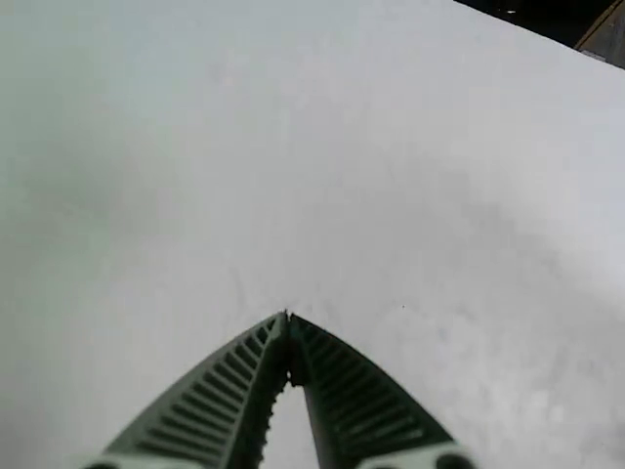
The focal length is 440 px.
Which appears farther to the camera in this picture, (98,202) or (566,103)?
(566,103)

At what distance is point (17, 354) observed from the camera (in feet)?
0.944

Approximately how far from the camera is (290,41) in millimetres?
382

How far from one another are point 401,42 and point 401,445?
37.8 centimetres

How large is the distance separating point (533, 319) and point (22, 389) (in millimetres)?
351

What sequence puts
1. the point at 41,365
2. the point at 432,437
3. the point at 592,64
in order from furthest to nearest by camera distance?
the point at 592,64 > the point at 41,365 > the point at 432,437

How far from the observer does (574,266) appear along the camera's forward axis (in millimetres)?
340

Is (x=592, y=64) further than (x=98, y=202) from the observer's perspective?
Yes

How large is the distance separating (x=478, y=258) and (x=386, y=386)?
0.260 metres

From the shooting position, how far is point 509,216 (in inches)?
13.71

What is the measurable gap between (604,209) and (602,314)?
86 mm

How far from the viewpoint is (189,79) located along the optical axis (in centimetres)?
36.2

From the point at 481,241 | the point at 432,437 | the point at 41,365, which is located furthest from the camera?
the point at 481,241

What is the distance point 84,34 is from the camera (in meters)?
0.367

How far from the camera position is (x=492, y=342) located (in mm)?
316

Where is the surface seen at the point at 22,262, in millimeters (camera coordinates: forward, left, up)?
(306, 200, -18)

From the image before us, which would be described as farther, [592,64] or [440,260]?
[592,64]

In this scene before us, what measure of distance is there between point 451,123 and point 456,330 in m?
0.171

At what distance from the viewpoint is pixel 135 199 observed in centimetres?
32.7

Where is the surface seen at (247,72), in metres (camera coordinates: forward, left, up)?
(0.369, 0.054, 0.136)

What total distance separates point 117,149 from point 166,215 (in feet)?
0.220

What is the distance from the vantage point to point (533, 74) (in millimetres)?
392

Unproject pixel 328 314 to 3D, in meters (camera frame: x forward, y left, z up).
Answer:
(0.312, -0.012, -0.056)
